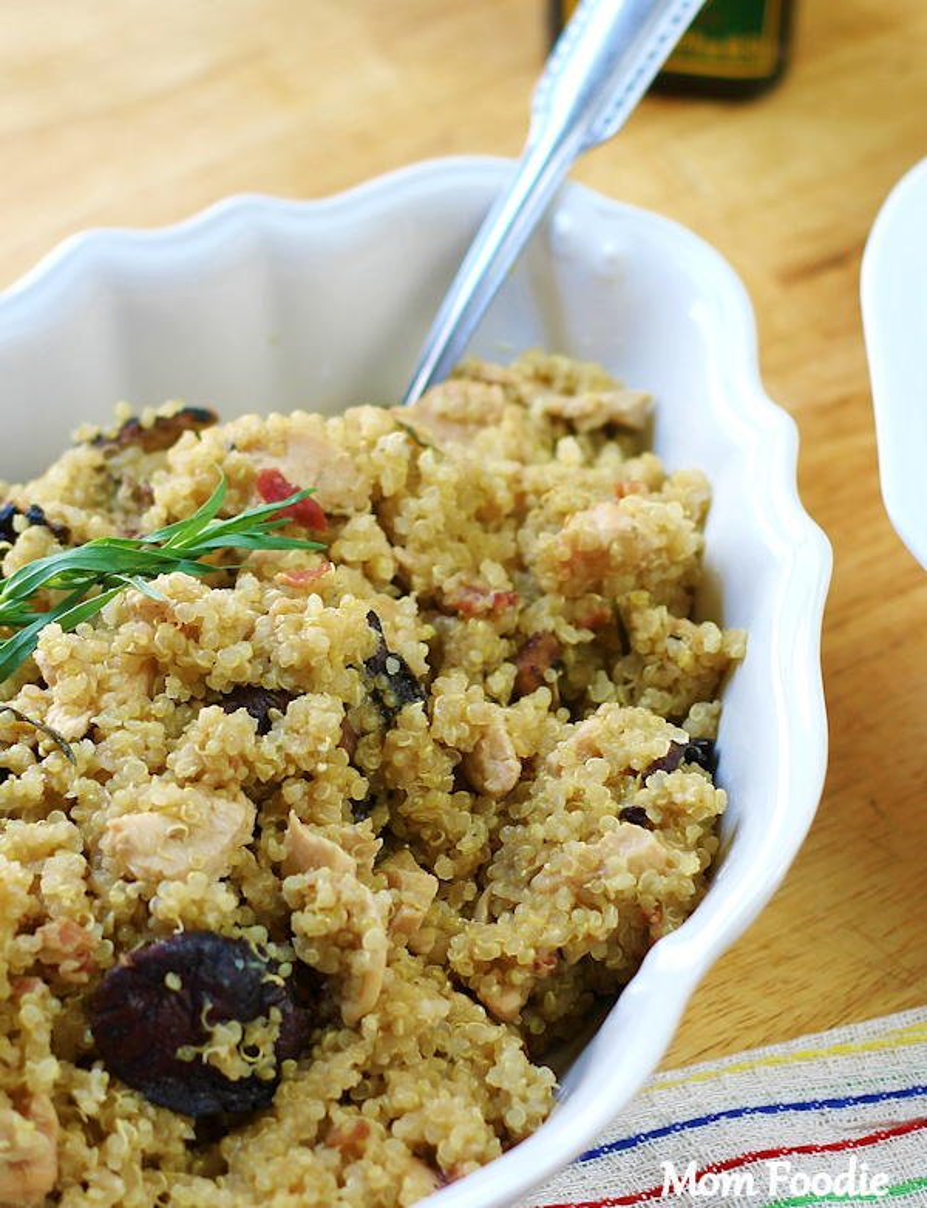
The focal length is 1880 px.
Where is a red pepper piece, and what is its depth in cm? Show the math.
Pixel: (286, 490)
Opposite edges: (258, 475), (325, 529)
Apparent span = √((325 - 258)² + (529 - 475)²) = 86 px
Real span ≈ 1.3 cm
Depth = focal length · real span / apparent span = 1880 · 1.3 / 86 = 28.4 cm
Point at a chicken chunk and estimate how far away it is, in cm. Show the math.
Pixel: (336, 918)
Opposite edges: (294, 814), (371, 1009)
Apparent span = √((371 - 294)² + (1009 - 814)²) = 210 px
Real span ≈ 2.8 cm
Depth = focal length · real span / apparent span = 1880 · 2.8 / 210 = 25.1 cm
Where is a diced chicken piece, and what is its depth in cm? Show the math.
Pixel: (181, 834)
Opposite edges: (110, 853), (254, 817)
Apparent span = √((254 - 110)² + (853 - 817)²) = 148 px
Real span ≈ 2.0 cm
Depth = focal length · real span / apparent span = 1880 · 2.0 / 148 = 25.4 cm
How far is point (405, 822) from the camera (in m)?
0.28
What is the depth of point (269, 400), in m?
0.36
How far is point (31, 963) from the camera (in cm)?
24.3
